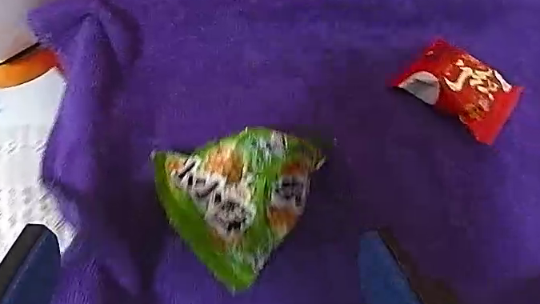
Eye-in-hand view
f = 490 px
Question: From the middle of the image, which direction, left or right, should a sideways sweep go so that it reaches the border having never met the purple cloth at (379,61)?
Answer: left

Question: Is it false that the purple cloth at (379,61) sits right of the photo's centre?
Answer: no

